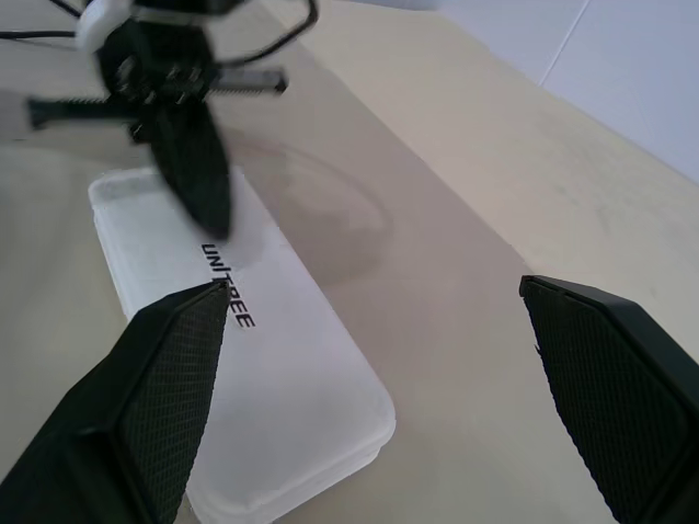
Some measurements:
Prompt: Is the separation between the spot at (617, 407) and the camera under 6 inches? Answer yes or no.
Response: yes

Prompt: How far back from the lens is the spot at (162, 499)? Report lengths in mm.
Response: 65 millimeters

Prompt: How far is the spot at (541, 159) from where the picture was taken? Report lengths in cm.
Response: 55.3 centimeters

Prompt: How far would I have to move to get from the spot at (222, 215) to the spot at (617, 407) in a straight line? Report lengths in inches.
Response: 7.1 inches

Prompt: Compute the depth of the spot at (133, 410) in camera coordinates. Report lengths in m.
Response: 0.057 meters

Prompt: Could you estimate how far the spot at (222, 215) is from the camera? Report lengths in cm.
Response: 20.9 centimeters

